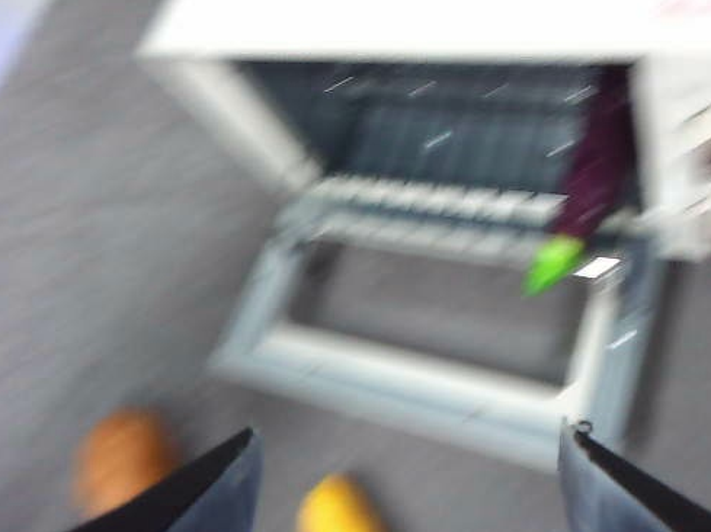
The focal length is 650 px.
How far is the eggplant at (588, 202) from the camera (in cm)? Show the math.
True size ≈ 10.8 cm
Edges: (562, 276), (629, 88)
Apparent size = √((629 - 562)² + (276 - 88)²) = 200 px
Depth = focal length · true size / apparent size = 650 · 10.8 / 200 = 35.1 cm
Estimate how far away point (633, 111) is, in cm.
36.5
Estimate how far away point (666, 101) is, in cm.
30.0
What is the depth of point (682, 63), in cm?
27.7
